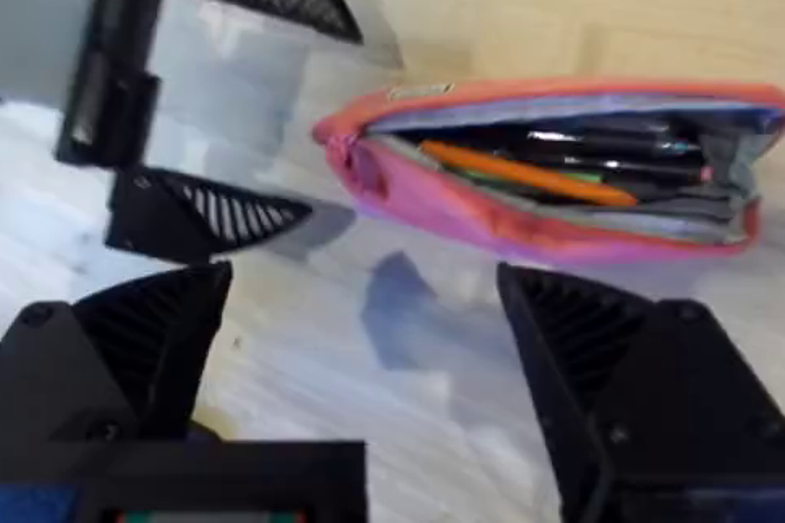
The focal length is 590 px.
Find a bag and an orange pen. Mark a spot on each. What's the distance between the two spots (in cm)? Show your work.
Bag: pixel (562, 183), depth ≈ 30.1 cm
Orange pen: pixel (530, 172), depth ≈ 30.3 cm
Offset across the image ≈ 1.7 cm
Depth offset = 30.3 − 30.1 = 0.2 cm
Total distance = √(offset across the image² + depth offset²) = √(1.7² + 0.2²) = 1.7 cm
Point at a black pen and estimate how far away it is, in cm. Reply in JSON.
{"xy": [611, 144], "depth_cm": 29.9}
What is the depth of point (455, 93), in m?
0.271
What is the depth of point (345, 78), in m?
0.391
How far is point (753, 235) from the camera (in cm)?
25.8
